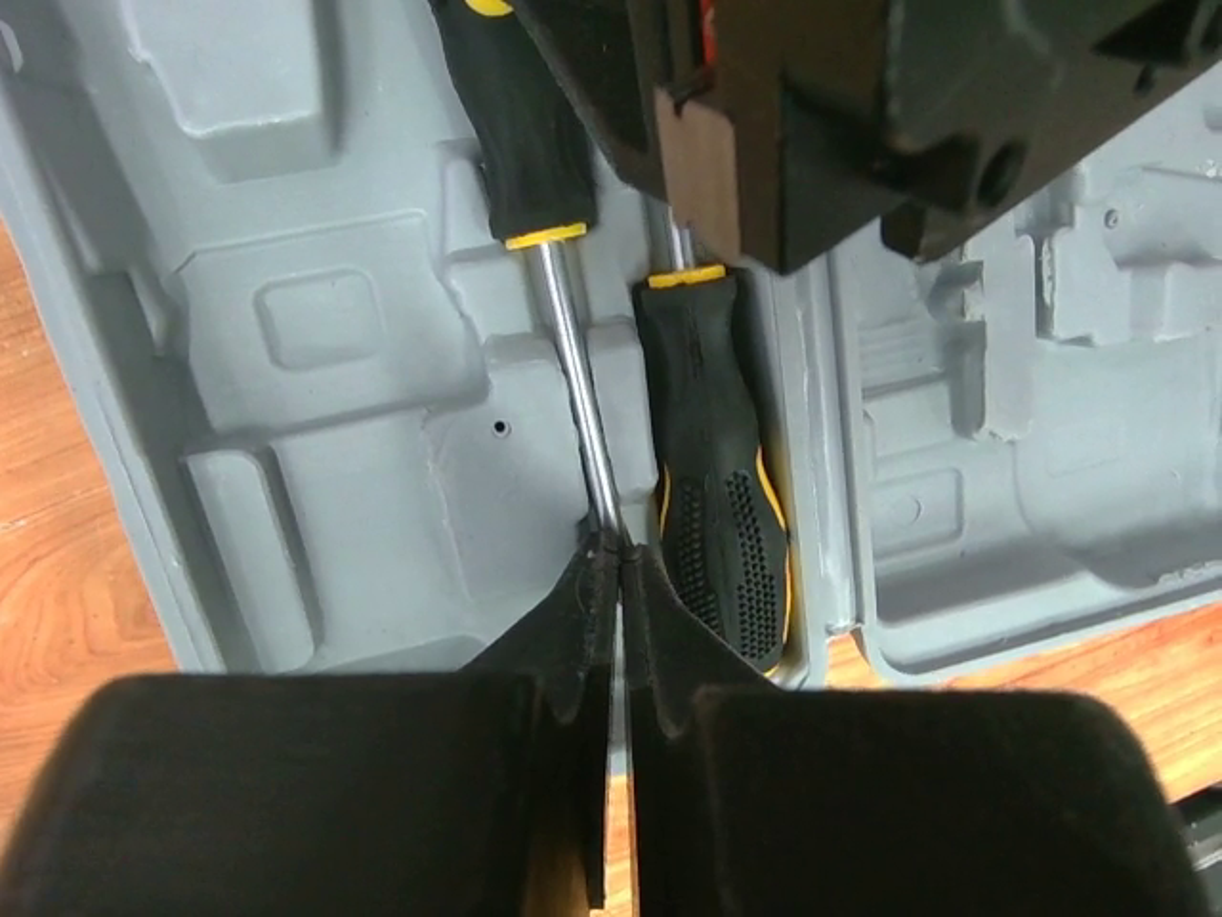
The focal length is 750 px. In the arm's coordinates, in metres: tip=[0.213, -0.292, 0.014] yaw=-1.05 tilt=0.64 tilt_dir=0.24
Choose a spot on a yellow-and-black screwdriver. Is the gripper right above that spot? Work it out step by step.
Yellow-and-black screwdriver: pixel (722, 520)
Going straight down, the gripper lands at: (615, 550)
Gap right in the picture ≈ 0.016 m
Gap up in the picture ≈ 0.013 m
Picture right, in the arm's axes = (cos(yaw), sin(yaw)) = (cos(-1.05), sin(-1.05)) = (0.498, -0.867)
Picture up, in the arm's axes = (-sin(yaw), cos(yaw)) = (0.867, 0.498)
Move = gap right × picture right + gap up × picture up = 0.016 × (0.498, -0.867) + 0.013 × (0.867, 0.498) = (0.019, -0.007) m
Target = tip + move = (0.213, -0.292) + (0.019, -0.007) = (0.232, -0.299) m
Length of the move = √(0.019² + (-0.007)²) = 0.02025 m
Lined up (within 0.02 m)? 0.02025 ≥ 0.02, so no
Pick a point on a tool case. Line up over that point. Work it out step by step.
Tool case: pixel (302, 344)
Going straight down, the gripper lands at: (615, 550)
Gap right in the picture ≈ -0.058 m
Gap up in the picture ≈ 0.042 m
Picture right, in the arm's axes = (cos(yaw), sin(yaw)) = (cos(-1.05), sin(-1.05)) = (0.498, -0.867)
Picture up, in the arm's axes = (-sin(yaw), cos(yaw)) = (0.867, 0.498)
Move = gap right × picture right + gap up × picture up = -0.058 × (0.498, -0.867) + 0.042 × (0.867, 0.498) = (0.008, 0.071) m
Target = tip + move = (0.213, -0.292) + (0.008, 0.071) = (0.221, -0.221) m
Length of the move = √(0.008² + 0.071²) = 0.071 m
Already lined up (within 0.02 m)? 0.071 ≥ 0.02, so no
